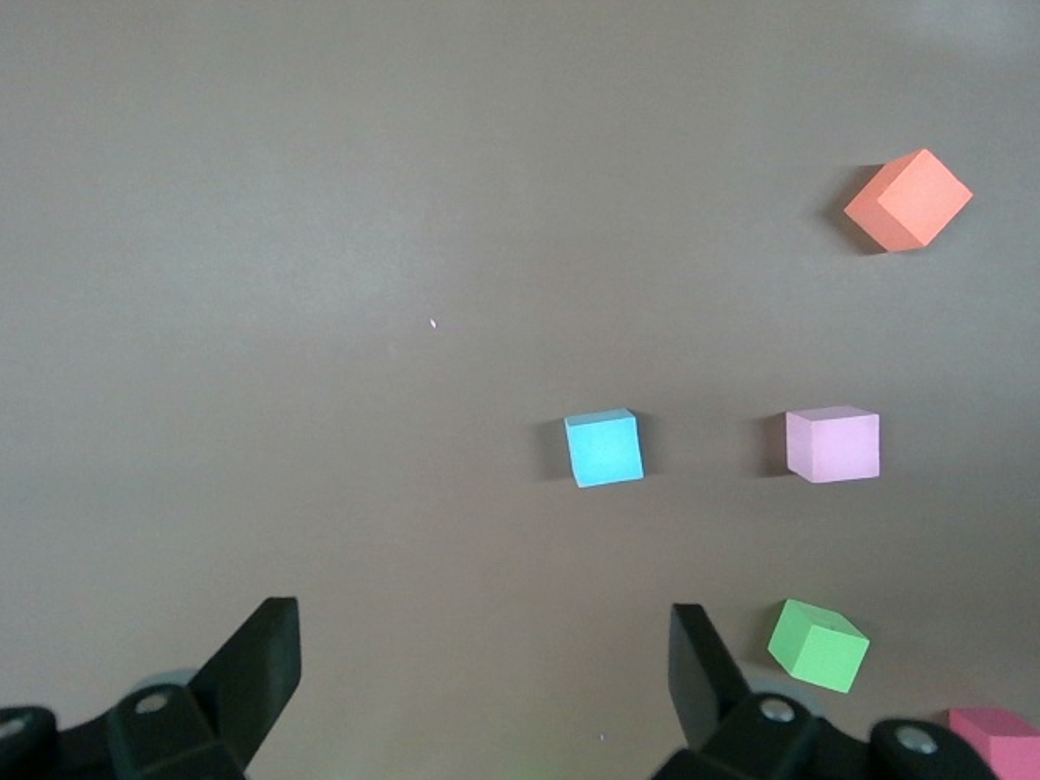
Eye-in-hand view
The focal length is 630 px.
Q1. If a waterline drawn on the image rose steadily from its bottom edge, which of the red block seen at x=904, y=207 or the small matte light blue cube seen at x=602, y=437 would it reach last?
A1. the red block

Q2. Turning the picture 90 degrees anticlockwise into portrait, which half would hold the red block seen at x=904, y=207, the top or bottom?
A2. top

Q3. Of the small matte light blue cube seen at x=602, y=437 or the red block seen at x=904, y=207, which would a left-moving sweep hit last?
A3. the small matte light blue cube

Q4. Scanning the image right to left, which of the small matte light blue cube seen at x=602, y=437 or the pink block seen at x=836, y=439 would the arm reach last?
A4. the small matte light blue cube

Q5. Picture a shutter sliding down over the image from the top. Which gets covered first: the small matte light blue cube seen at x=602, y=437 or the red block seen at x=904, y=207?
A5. the red block

